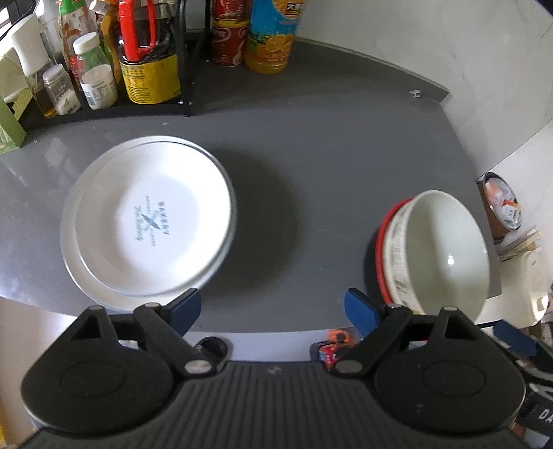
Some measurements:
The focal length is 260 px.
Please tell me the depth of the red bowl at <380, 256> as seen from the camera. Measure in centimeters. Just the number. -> 22.7
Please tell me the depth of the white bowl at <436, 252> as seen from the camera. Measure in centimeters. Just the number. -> 28.3
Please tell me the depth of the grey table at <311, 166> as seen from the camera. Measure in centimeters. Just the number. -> 34.9
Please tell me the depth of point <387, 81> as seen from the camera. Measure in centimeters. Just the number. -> 47.8
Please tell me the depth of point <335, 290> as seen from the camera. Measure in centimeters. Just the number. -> 29.3
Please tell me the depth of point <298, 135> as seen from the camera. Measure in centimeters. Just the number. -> 36.6
